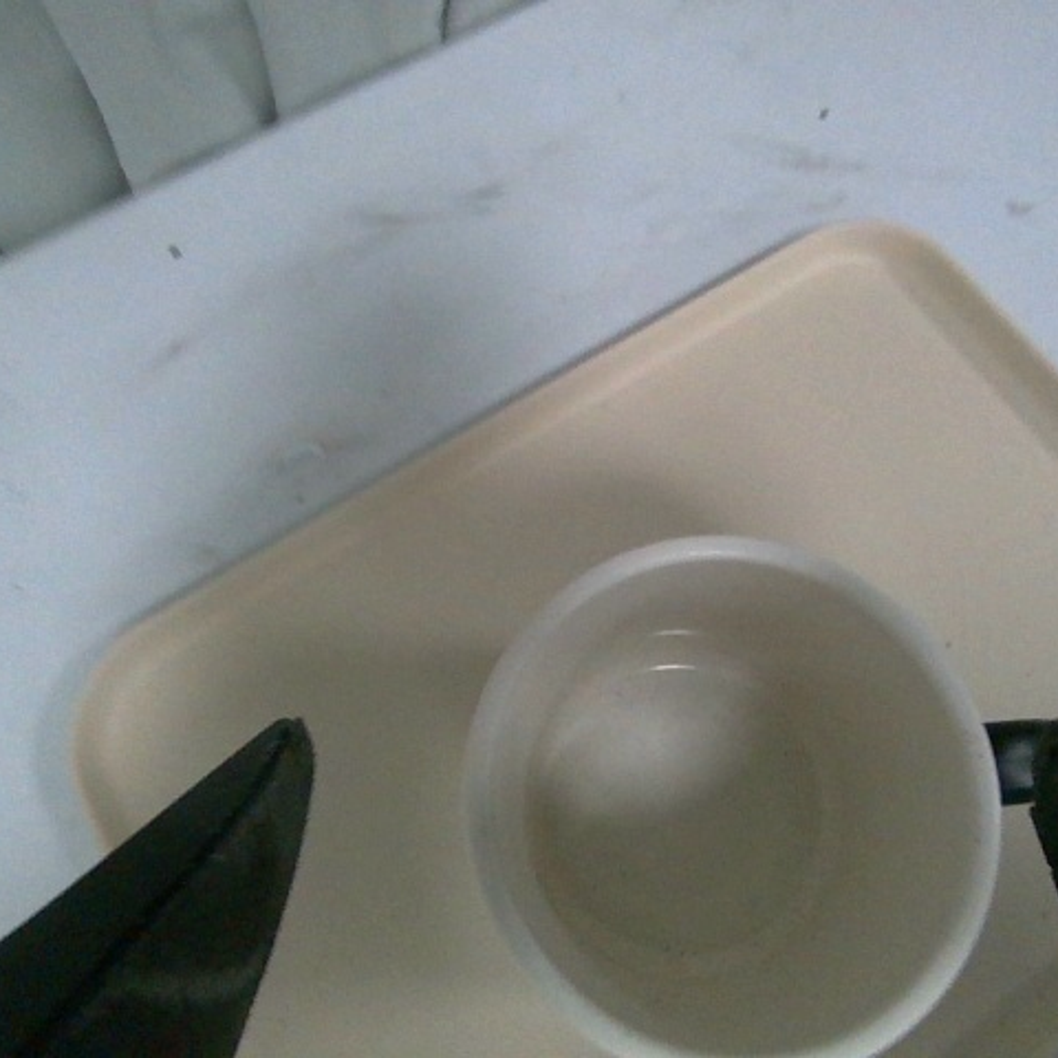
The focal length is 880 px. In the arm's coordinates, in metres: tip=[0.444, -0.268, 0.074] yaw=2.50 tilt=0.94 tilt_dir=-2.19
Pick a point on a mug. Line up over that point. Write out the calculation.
Mug: at (730, 794)
Where the gripper would land: (610, 841)
Error right in the picture ≈ 0.032 m
Error up in the picture ≈ 0.013 m
Picture right, in the arm's axes = (cos(yaw), sin(yaw)) = (cos(2.50), sin(2.50)) = (-0.801, 0.598)
Picture up, in the arm's axes = (-sin(yaw), cos(yaw)) = (-0.598, -0.801)
Move = error right × picture right + error up × picture up = 0.032 × (-0.801, 0.598) + 0.013 × (-0.598, -0.801) = (-0.033, 0.009) m
Goal = tip + move = (0.444, -0.268) + (-0.033, 0.009) = (0.411, -0.259) m
Length of the move = √((-0.033)² + 0.009²) = 0.034 m
Lined up before moving (within 0.02 m)? 0.034 ≥ 0.02, so no
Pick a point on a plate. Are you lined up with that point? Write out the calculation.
Plate: at (840, 419)
Where the gripper would land: (610, 841)
Error right in the picture ≈ 0.073 m
Error up in the picture ≈ 0.127 m
Picture right, in the arm's axes = (cos(yaw), sin(yaw)) = (cos(2.50), sin(2.50)) = (-0.801, 0.598)
Picture up, in the arm's axes = (-sin(yaw), cos(yaw)) = (-0.598, -0.801)
Move = error right × picture right + error up × picture up = 0.073 × (-0.801, 0.598) + 0.127 × (-0.598, -0.801) = (-0.134, -0.058) m
Goal = tip + move = (0.444, -0.268) + (-0.134, -0.058) = (0.310, -0.326) m
Length of the move = √((-0.134)² + (-0.058)²) = 0.146 m
Lined up (within 0.02 m)? 0.146 ≥ 0.02, so no
